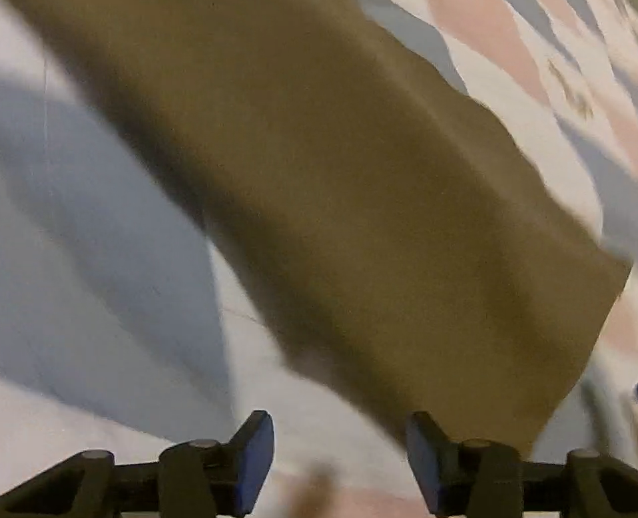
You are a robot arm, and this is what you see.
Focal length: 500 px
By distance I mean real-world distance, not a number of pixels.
the point at x=230, y=96 to the point at x=529, y=140 straight line: 27.3 cm.
distance camera to the point at x=230, y=96: 22.0 cm.
the point at x=172, y=51-the point at x=529, y=140 closer to camera: The point at x=172, y=51.
the point at x=633, y=312 or the point at x=213, y=261 farther away: The point at x=633, y=312.
